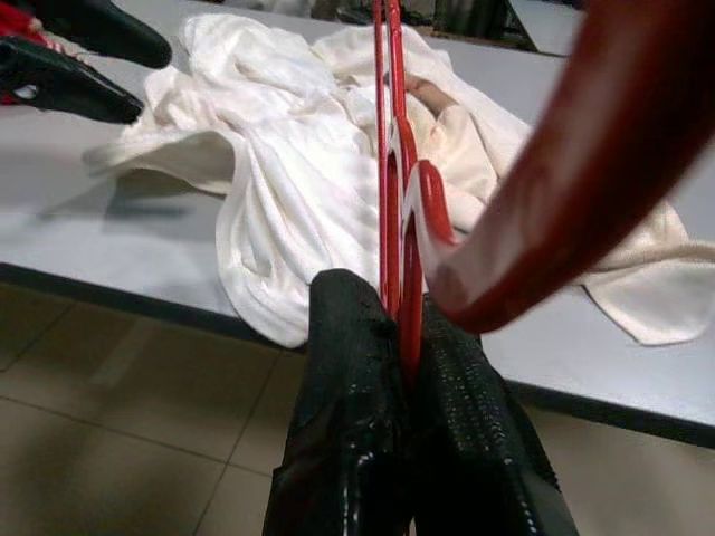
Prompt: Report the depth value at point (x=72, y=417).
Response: about 0.883 meters

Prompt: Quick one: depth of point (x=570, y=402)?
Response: about 0.205 meters

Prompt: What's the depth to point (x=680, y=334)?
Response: about 0.236 meters

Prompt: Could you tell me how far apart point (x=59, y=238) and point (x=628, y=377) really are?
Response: about 0.299 meters

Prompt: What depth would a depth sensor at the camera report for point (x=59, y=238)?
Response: about 0.239 meters

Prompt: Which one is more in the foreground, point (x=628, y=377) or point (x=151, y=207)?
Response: point (x=628, y=377)

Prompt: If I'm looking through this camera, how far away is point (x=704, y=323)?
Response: about 0.240 meters

